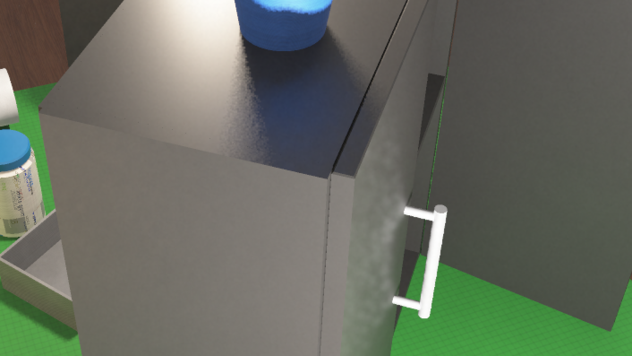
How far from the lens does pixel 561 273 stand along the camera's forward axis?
123.6 cm

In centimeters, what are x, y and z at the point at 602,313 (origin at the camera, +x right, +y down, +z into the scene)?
(33.5, 15.8, 124.3)

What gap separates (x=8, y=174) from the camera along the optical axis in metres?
1.261

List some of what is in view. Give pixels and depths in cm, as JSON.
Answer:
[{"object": "jar", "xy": [9, 182], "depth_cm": 126.7}]

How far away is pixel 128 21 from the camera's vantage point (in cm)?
71.7

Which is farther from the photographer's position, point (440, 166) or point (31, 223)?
point (31, 223)

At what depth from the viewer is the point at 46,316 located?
1.240 metres

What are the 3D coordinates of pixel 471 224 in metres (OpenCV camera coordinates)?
(0.185, 0.055, 1.262)

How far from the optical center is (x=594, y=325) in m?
1.259

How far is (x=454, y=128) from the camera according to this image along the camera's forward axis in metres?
1.187

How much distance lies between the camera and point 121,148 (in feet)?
2.093

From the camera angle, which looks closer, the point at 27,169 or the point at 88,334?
the point at 88,334

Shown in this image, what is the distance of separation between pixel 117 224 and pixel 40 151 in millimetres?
817

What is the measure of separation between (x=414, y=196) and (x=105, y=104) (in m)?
0.671

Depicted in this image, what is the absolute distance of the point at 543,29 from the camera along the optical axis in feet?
3.464

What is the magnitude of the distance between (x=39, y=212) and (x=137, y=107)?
0.731 metres

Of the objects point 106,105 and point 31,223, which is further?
point 31,223

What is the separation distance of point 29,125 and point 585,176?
790 mm
